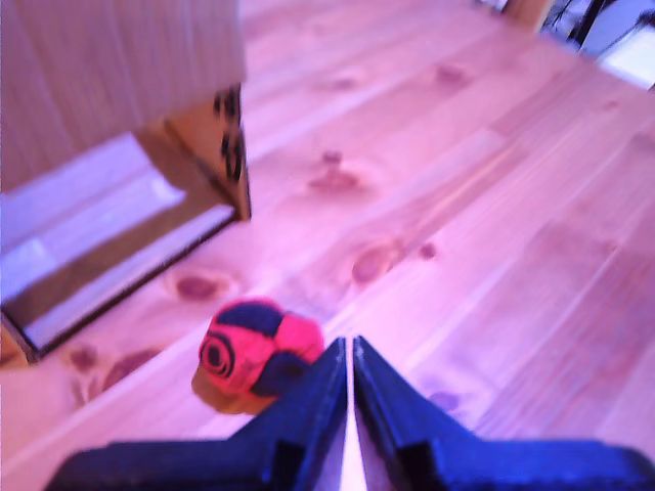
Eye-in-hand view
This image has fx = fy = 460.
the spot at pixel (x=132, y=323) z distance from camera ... 25.5 centimeters
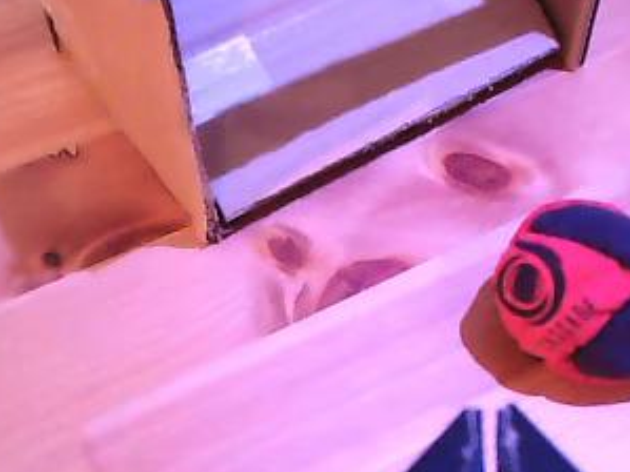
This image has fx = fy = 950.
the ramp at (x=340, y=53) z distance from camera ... 31.1 centimeters
